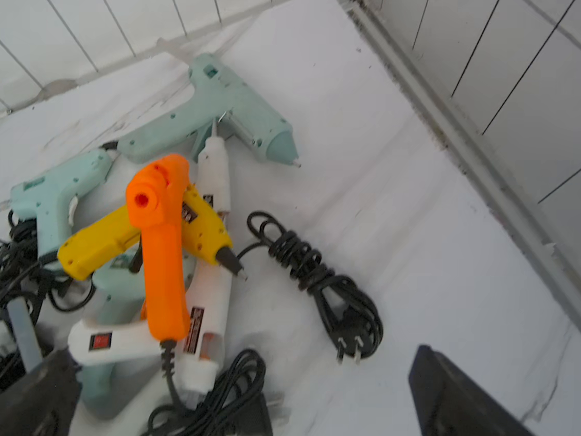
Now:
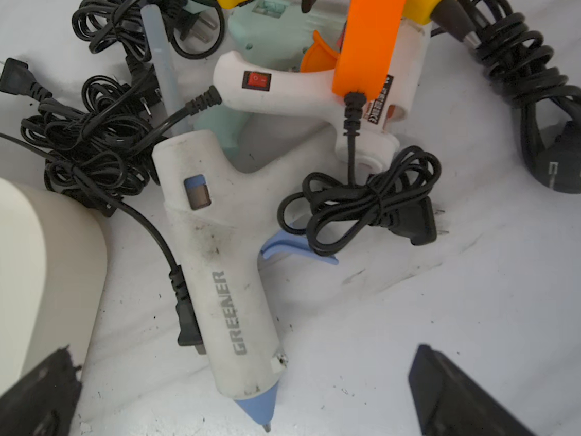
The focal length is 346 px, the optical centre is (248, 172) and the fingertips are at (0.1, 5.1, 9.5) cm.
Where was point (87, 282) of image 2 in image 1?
out of view
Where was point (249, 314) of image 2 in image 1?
out of view
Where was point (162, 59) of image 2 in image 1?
[24, 341]
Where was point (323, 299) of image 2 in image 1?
out of view
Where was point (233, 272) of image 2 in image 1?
out of view
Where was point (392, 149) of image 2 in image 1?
[210, 371]
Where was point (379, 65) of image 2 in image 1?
[173, 319]
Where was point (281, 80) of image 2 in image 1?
[120, 335]
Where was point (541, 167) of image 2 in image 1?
[336, 342]
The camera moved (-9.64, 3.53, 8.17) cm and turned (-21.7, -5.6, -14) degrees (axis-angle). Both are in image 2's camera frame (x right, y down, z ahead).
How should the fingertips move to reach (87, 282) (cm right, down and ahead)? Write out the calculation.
In image 1: out of view, so can't triangulate
Depth ≈ 22.5 cm
Right of the camera ≈ -10.5 cm
Down from the camera ≈ 6.6 cm
From the fingertips = (right, down, depth) - fingertips = (-10.5, 6.6, 22.5) - (0.1, 5.1, 9.5) = (-10.6, 1.5, 13.0) cm
Between the fingers? no
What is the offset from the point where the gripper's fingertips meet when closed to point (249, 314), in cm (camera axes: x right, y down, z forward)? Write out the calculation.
In image 1: out of view, so can't triangulate
Depth ≈ 18.9 cm
Right of the camera ≈ 0.1 cm
Down from the camera ≈ 7.2 cm
From the fingertips = (right, down, depth) - fingertips = (0.1, 7.2, 18.9) - (0.1, 5.1, 9.5) = (0.0, 2.1, 9.4) cm
Between the fingers? no
